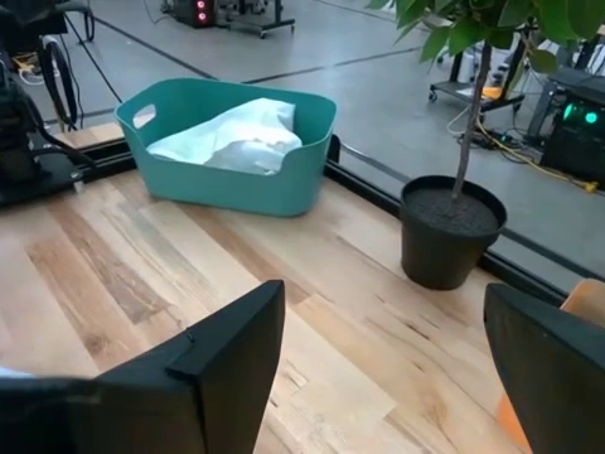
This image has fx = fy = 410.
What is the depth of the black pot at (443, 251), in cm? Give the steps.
True span ≈ 10.2 cm
Edges: (402, 232), (498, 232)
Apparent span = 498 - 402 = 96 px
Depth = focal length * true span / apparent span = 410 * 10.2 / 96 = 43.6 cm
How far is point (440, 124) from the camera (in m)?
3.161
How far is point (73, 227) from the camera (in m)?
0.513
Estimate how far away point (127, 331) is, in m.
0.402
